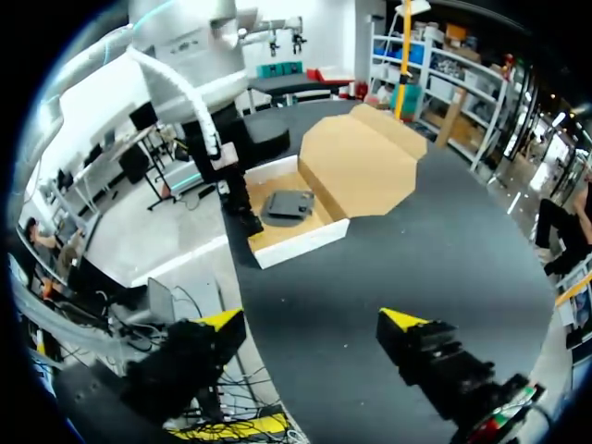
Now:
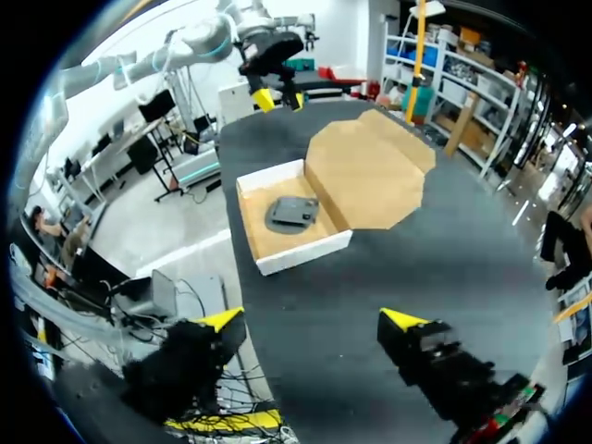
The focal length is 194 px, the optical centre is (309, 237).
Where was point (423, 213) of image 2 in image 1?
[417, 197]
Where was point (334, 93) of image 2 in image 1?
[322, 95]
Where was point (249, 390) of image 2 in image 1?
[252, 395]
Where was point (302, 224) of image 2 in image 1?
[299, 216]
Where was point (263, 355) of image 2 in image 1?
[265, 352]
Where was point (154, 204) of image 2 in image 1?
[147, 213]
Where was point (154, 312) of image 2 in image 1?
[152, 320]
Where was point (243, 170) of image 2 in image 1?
hidden
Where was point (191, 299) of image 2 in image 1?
[189, 305]
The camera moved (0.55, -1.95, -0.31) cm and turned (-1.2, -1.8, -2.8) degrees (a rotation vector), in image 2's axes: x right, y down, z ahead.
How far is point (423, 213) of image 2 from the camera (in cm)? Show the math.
Match in image 1: (417, 197)
Lens distortion: too large to triangulate
Depth ≈ 34.8 cm
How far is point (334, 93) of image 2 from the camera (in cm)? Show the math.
Match in image 1: (322, 95)
Lens distortion: too large to triangulate
Depth ≈ 291.0 cm
